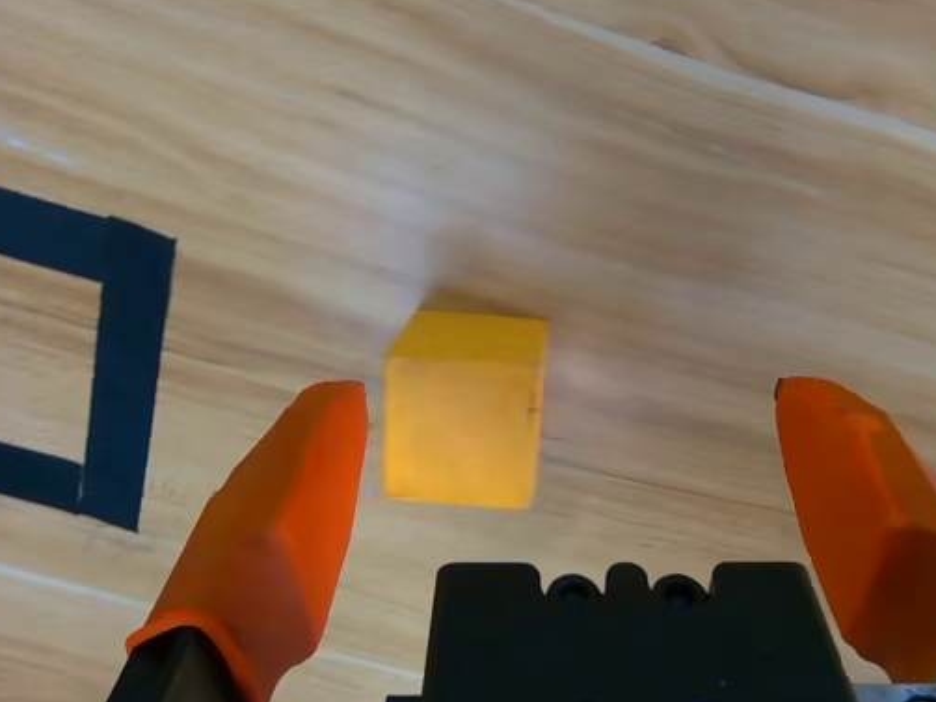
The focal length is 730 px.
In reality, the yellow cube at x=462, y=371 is 3.8 centimetres wide.
